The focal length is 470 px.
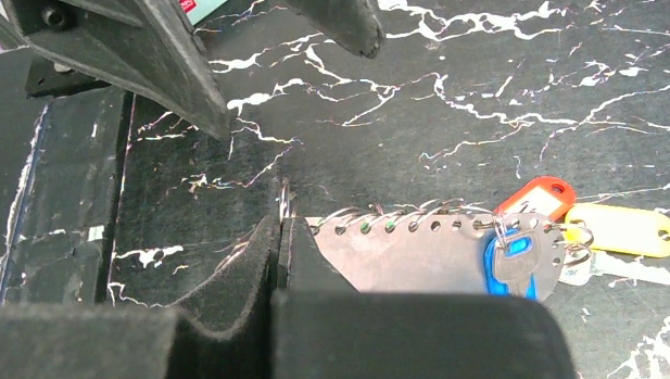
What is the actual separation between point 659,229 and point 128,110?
0.317 m

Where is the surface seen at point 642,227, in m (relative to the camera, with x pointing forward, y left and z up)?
(0.229, -0.144, -0.018)

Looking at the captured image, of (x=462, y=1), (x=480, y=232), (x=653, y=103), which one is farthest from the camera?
(x=462, y=1)

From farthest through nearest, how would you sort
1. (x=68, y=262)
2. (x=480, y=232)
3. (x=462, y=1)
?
(x=462, y=1)
(x=68, y=262)
(x=480, y=232)

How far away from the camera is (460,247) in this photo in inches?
7.12

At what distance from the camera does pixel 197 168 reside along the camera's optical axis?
285mm

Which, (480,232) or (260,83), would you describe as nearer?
(480,232)

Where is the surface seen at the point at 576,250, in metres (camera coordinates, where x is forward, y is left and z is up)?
(0.222, -0.110, -0.028)

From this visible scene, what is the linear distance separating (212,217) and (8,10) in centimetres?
15.5

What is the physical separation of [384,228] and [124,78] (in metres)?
0.101

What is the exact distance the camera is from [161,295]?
0.255m

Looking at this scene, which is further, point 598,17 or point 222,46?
point 222,46

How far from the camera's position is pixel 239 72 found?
1.024 feet

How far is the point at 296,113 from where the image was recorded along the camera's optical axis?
0.952 ft

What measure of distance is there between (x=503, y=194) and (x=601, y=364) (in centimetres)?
8.6

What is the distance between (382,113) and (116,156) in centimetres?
17.6

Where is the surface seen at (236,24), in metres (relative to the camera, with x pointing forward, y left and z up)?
(0.332, 0.072, 0.119)

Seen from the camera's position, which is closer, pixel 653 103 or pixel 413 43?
pixel 653 103

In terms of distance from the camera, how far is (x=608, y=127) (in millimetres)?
254

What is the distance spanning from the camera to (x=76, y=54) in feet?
0.467

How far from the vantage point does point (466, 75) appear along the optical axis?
281 millimetres

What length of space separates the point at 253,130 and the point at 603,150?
0.194 meters

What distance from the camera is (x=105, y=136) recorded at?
0.311 metres
